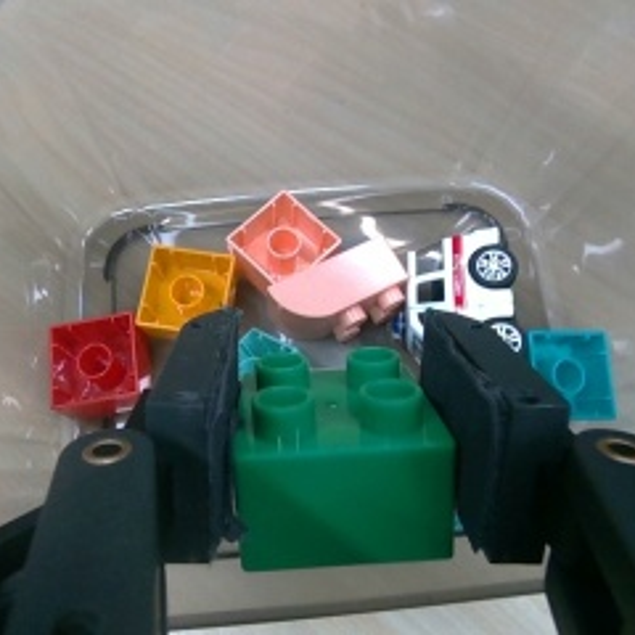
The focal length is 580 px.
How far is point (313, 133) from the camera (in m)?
0.266
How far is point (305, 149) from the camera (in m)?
0.263
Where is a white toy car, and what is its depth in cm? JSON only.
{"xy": [461, 276], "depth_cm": 20.1}
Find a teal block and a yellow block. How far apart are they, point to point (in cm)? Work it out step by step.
Teal block: pixel (570, 371), depth ≈ 20.7 cm
Yellow block: pixel (186, 287), depth ≈ 22.0 cm
Difference in the image plane ≈ 14.4 cm
Depth difference = 22.0 - 20.7 = 1.3 cm
Total distance = √(difference in the image plane² + depth difference²) = √(14.4² + 1.3²) = 14.5 cm
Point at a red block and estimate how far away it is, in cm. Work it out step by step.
Location: (99, 363)
Opposite edges: (52, 368), (150, 363)
Apparent size = √((150 - 52)² + (368 - 363)²) = 98 px
True size ≈ 3.5 cm
Depth = focal length · true size / apparent size = 580 · 3.5 / 98 = 20.7 cm
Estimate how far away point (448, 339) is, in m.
0.091
